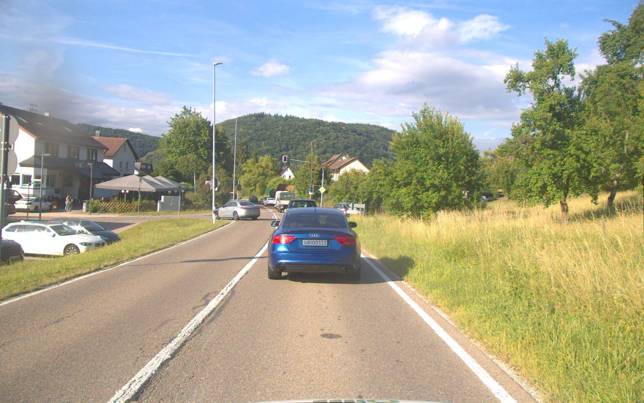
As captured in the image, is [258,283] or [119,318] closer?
[119,318]

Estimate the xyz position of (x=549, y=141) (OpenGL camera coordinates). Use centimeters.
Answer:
(1019, 245, -2477)

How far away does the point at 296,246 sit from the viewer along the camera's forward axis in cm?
971

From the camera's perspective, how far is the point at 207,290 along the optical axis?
9.15 metres

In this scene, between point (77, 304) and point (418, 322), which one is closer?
point (418, 322)

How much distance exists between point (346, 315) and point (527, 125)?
1965cm

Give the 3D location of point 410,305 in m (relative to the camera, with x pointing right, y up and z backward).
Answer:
(1.22, -1.51, -8.00)

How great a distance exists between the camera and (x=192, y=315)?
7.16 metres

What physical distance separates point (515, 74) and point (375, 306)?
65.7 feet

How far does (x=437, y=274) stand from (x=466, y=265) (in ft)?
6.78

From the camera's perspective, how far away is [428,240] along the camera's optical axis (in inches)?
695

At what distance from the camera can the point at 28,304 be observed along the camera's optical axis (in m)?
7.72

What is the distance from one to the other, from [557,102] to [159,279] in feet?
66.9

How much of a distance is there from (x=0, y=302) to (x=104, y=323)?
2622 mm

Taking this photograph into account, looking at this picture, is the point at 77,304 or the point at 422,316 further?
the point at 77,304

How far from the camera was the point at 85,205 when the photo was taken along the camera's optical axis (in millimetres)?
53340

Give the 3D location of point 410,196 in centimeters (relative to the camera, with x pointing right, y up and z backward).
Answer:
(457, 8, -2993)

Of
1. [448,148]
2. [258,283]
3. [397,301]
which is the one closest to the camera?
[397,301]

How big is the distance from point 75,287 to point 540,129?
23340 millimetres

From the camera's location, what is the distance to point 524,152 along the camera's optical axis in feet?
91.2

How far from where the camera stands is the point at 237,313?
7.26 meters

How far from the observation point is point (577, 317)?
711cm

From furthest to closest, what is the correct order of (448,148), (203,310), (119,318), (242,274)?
(448,148), (242,274), (203,310), (119,318)
